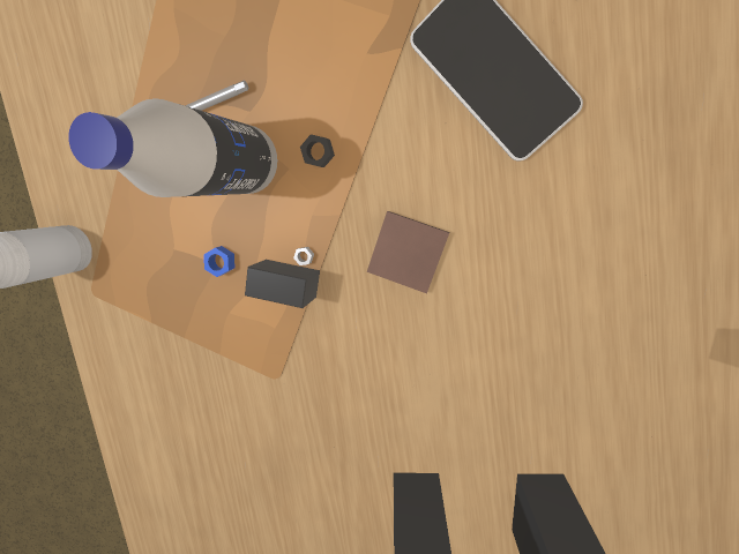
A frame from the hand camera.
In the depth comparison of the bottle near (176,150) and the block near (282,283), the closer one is the bottle.
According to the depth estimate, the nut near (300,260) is 0.43 m from the camera.
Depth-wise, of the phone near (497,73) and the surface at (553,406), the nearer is the phone near (497,73).
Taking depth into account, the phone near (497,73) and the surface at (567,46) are 0.06 m apart.
